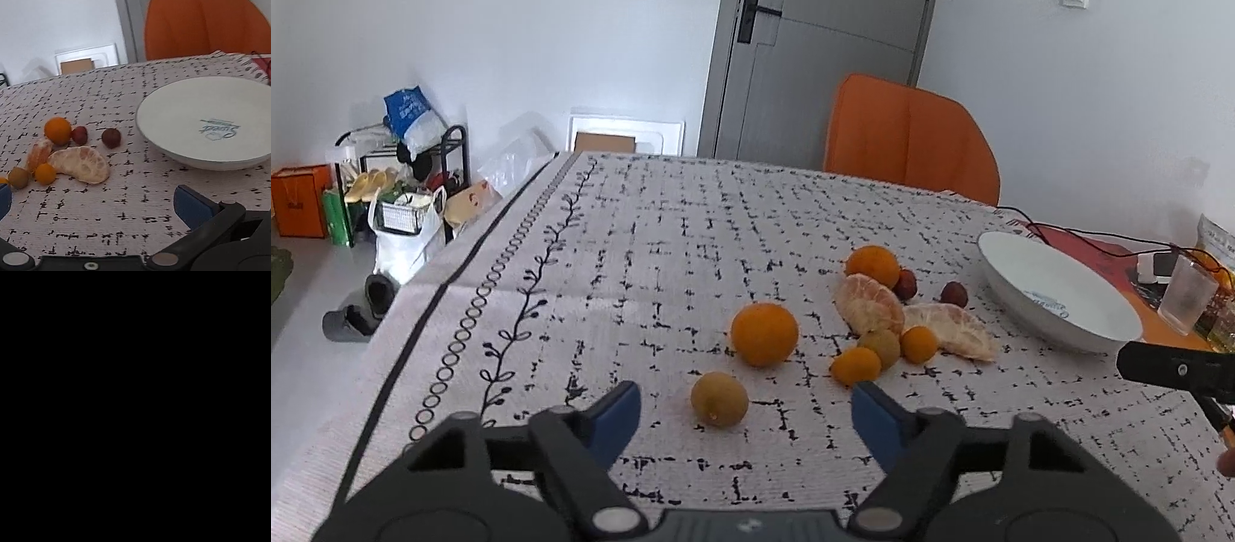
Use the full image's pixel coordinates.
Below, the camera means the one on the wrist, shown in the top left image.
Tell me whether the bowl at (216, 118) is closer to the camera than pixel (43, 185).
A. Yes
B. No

B

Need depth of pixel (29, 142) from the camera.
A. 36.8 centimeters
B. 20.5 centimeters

A

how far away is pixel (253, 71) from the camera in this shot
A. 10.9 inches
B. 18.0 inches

B

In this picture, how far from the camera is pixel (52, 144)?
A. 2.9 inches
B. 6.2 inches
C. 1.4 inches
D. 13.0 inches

D

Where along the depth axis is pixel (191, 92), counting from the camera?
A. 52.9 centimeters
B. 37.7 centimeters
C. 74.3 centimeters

B

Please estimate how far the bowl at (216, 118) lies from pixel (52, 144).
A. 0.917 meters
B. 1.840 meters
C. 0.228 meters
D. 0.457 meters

C

